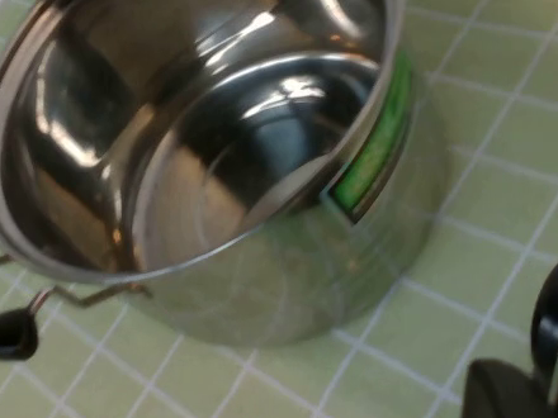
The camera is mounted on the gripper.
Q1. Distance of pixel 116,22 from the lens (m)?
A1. I'd say 0.450 meters.

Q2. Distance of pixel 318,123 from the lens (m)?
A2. I'd say 0.460 meters.

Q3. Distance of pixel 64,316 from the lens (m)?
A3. I'd say 0.477 meters.

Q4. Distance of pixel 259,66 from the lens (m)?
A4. I'd say 0.479 meters.

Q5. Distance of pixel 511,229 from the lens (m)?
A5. I'd say 0.389 meters.

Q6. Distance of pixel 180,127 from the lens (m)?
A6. I'd say 0.491 meters.

